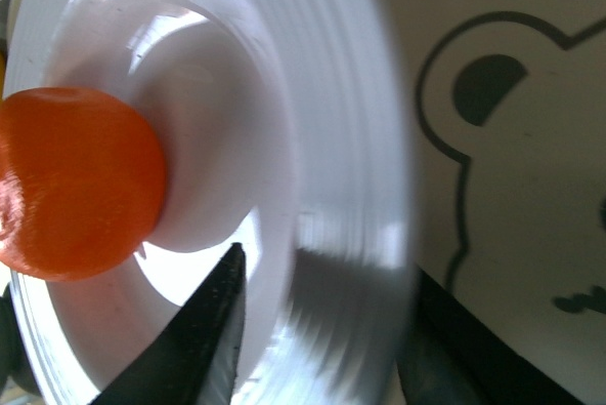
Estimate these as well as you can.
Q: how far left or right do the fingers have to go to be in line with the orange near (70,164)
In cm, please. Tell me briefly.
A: Looks like 7.5 cm to the left.
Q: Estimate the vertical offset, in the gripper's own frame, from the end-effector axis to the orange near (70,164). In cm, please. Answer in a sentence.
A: I'd say 0.5 cm up.
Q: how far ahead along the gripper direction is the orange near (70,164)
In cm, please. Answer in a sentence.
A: That'd be 3.6 cm.
